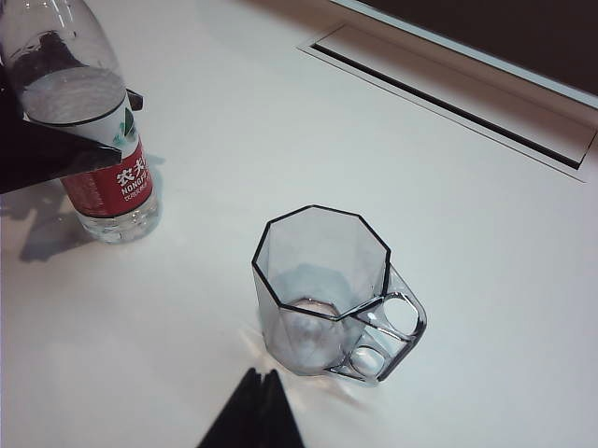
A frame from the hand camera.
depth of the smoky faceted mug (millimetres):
312
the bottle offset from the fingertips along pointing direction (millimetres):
188
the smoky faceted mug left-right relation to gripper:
right
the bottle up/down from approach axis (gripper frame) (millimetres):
up: 34
